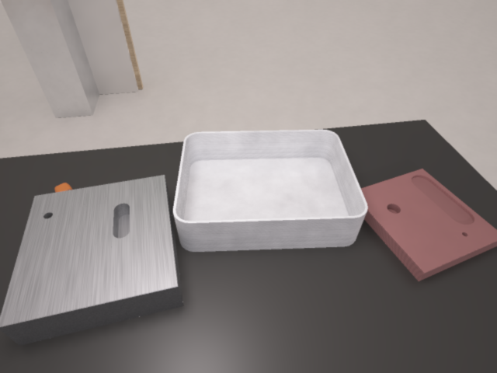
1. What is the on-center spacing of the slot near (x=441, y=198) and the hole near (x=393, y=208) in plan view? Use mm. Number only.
74
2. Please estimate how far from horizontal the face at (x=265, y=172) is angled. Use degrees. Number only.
0
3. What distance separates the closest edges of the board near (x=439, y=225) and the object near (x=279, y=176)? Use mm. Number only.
5
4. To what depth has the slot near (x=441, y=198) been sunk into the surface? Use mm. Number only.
4
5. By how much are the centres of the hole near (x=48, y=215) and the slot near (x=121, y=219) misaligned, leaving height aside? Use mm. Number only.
88
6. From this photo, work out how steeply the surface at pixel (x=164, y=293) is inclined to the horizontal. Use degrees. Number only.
89
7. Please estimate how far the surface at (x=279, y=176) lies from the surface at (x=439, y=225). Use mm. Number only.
222
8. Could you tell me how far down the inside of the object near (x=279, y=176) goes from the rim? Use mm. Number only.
53
